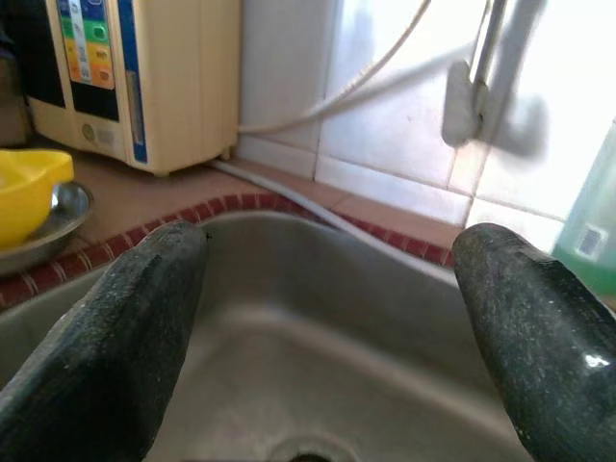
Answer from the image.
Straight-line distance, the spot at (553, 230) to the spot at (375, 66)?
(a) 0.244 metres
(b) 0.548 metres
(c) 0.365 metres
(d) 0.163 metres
a
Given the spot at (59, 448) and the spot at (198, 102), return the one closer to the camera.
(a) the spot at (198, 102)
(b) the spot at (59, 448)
b
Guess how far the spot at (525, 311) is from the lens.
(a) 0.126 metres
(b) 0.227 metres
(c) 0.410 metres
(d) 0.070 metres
d
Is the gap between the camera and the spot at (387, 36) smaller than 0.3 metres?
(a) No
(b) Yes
a
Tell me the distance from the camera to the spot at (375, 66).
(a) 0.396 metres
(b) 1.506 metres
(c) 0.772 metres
a
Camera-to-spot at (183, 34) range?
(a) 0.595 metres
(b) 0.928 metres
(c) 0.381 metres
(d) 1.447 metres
c
